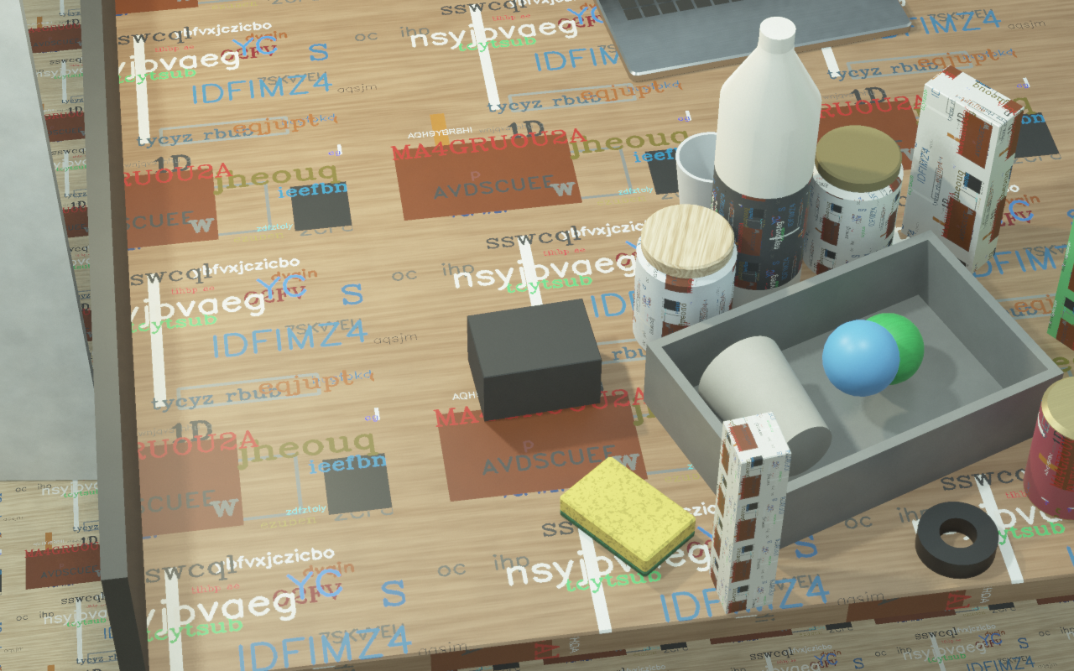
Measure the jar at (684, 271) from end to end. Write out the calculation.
Real span ≈ 11.0 cm
Edge pixels: (682, 329), (688, 205)
Span in the image = √((688 − 682)² + (329 − 205)²) = 124 px
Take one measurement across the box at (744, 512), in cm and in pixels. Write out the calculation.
Real span ≈ 5.9 cm
Edge pixels: (714, 509), (783, 516)
Span in the image = √((783 − 714)² + (516 − 509)²) = 69 px
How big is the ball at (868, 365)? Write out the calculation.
Real span ≈ 6.5 cm
Edge pixels: (834, 331), (888, 385)
Span in the image = √((888 − 834)² + (385 − 331)²) = 76 px
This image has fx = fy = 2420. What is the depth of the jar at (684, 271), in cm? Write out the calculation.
Depth = focal length × real span / span in the image = 2420 × 11.0 / 124 = 214.7 cm
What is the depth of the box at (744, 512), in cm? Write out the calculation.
Depth = focal length × real span / span in the image = 2420 × 5.9 / 69 = 206.9 cm
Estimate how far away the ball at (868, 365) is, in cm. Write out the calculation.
Depth = focal length × real span / span in the image = 2420 × 6.5 / 76 = 207.0 cm
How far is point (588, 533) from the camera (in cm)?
205.0
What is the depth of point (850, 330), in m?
2.080
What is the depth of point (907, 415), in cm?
214.5
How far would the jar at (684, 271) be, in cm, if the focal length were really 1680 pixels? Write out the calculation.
Depth = focal length × real span / span in the image = 1680 × 11.0 / 124 = 149.0 cm
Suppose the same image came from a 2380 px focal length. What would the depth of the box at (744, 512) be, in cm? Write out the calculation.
Depth = focal length × real span / span in the image = 2380 × 5.9 / 69 = 203.5 cm
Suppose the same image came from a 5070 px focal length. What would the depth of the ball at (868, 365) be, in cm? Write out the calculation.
Depth = focal length × real span / span in the image = 5070 × 6.5 / 76 = 433.6 cm
